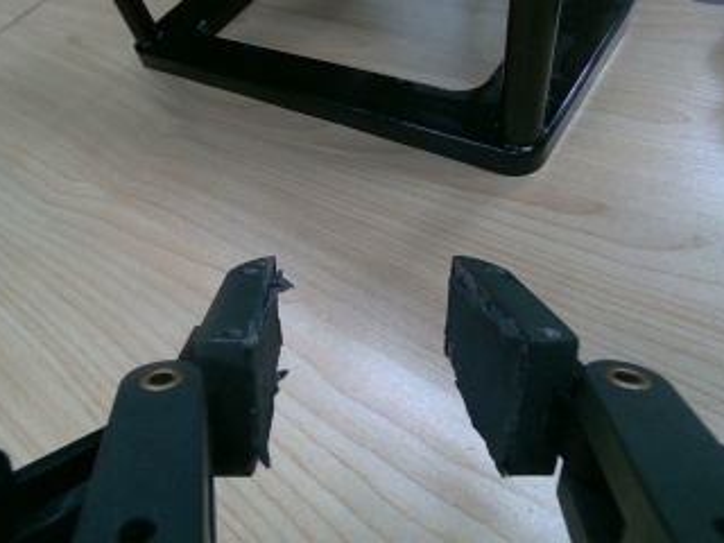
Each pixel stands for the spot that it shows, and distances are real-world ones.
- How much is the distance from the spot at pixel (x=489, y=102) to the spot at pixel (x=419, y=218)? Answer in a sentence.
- Measured point to point, the spot at pixel (x=489, y=102) and the spot at pixel (x=419, y=218) are 0.062 meters apart.
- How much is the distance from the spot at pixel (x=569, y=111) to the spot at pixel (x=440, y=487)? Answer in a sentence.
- Measured point to point, the spot at pixel (x=569, y=111) and the spot at pixel (x=440, y=487) are 0.161 meters apart.
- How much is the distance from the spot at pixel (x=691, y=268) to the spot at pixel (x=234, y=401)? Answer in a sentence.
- Measured point to point, the spot at pixel (x=691, y=268) and the spot at pixel (x=234, y=401) are 0.170 meters apart.
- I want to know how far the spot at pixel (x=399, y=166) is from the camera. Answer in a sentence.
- From where the picture was taken, the spot at pixel (x=399, y=166) is about 0.227 meters away.
